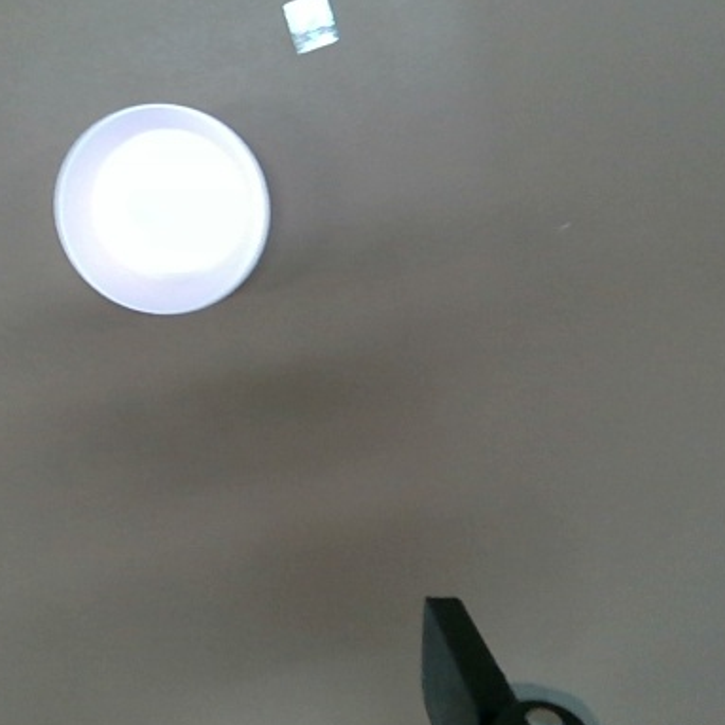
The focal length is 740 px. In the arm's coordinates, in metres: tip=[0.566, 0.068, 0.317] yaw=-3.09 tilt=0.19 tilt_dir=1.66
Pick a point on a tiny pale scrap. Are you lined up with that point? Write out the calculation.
Tiny pale scrap: pixel (309, 17)
Spot straight below the gripper: (235, 293)
Gap right in the image: about 0.047 m
Gap up in the image: about 0.165 m
Image right, in the arm's axes = (cos(yaw), sin(yaw)) = (cos(-3.09), sin(-3.09)) = (-0.999, -0.052)
Image up, in the arm's axes = (-sin(yaw), cos(yaw)) = (0.052, -0.999)
Move = gap right * image right + gap up * image up = 0.047 * (-0.999, -0.052) + 0.165 * (0.052, -0.999) = (-0.038, -0.167) m
New position = tip + move = (0.566, 0.068) + (-0.038, -0.167) = (0.528, -0.099) m
Distance to move = sqrt((-0.038)^2 + (-0.167)^2) = 0.171 m
Lined up (within 0.02 m)? 0.171 >= 0.02, so no
